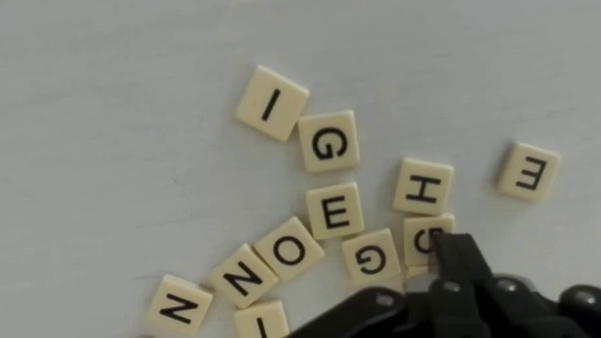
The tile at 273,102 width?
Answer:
0.7 in
